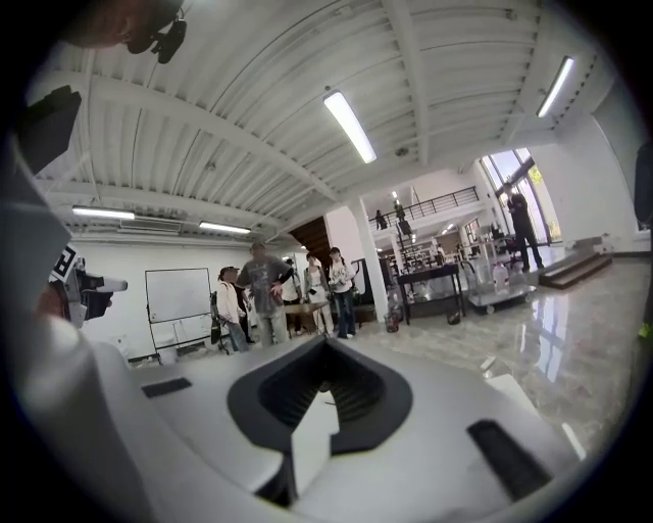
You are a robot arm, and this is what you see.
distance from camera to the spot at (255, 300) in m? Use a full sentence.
The picture puts the spot at (255, 300) at a depth of 1.69 m.
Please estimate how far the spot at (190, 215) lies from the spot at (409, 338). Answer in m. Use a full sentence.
Measured in 3D, the distance from the spot at (190, 215) to the spot at (409, 338) is 4.63 m.
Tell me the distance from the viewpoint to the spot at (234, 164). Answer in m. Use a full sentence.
The camera is separated from the spot at (234, 164) by 1.84 m.
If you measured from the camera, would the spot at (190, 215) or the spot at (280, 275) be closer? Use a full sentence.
Between the spot at (190, 215) and the spot at (280, 275), the lens is nearest to the spot at (280, 275).
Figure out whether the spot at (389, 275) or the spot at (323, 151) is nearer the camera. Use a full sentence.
In the comparison between the spot at (323, 151) and the spot at (389, 275), the closer to the camera is the spot at (323, 151).
